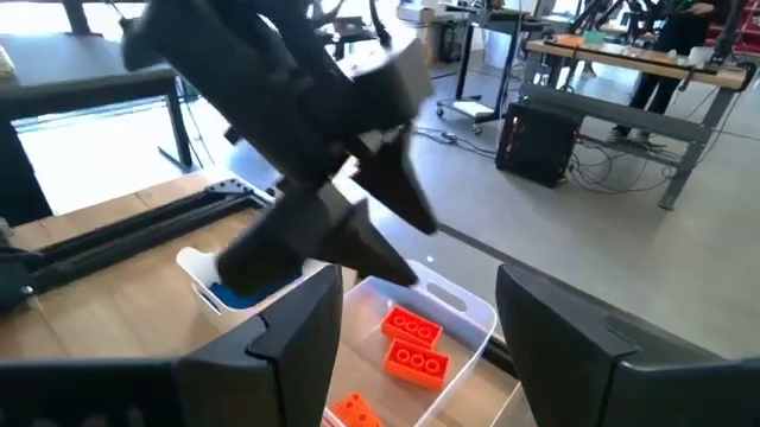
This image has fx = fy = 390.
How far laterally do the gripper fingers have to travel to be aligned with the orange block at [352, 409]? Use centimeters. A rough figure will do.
5 centimeters left, roughly.
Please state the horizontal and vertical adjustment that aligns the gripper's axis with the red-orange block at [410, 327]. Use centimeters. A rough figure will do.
Shift 2 centimeters right and 23 centimeters down.
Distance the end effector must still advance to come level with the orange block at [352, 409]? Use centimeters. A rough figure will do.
About 18 centimeters.
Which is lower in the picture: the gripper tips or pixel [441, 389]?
Pixel [441, 389] is lower in the picture.
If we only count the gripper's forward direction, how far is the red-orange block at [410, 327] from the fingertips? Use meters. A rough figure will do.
Still 0.29 meters.
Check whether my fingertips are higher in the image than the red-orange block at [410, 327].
Yes.
